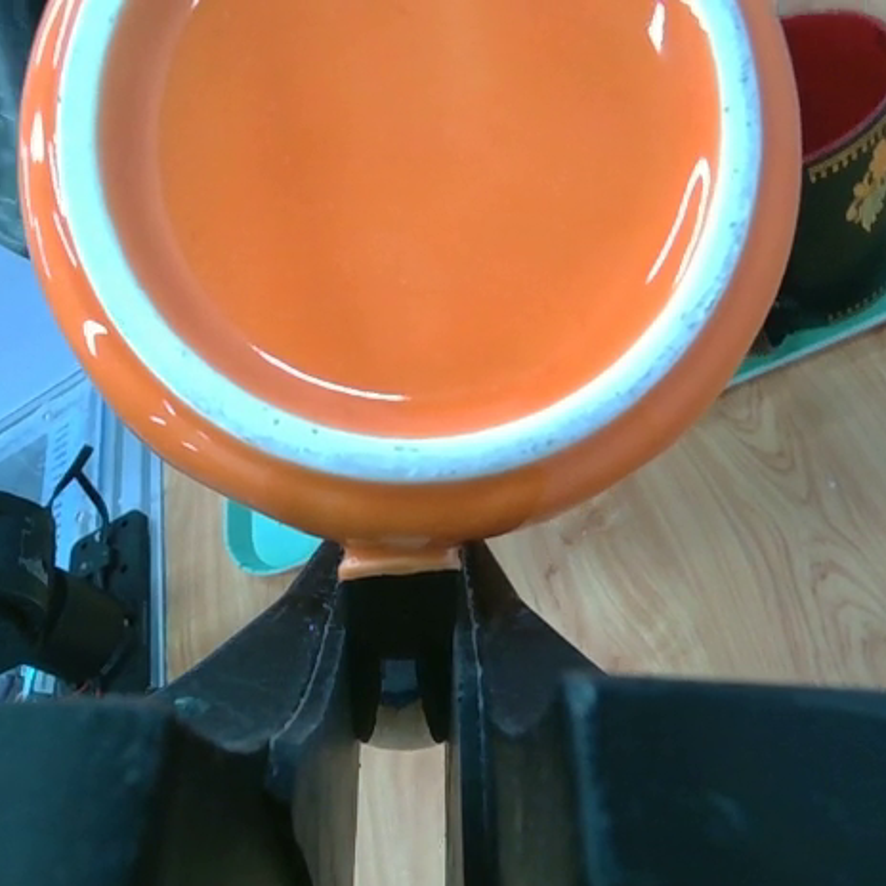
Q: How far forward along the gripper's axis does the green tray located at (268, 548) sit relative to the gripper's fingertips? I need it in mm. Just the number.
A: 211
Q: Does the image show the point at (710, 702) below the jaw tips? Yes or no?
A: Yes.
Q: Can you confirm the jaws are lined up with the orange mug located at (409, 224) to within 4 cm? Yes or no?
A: No.
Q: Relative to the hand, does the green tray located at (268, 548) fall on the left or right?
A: left
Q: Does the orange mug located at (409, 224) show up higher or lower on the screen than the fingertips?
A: Higher.
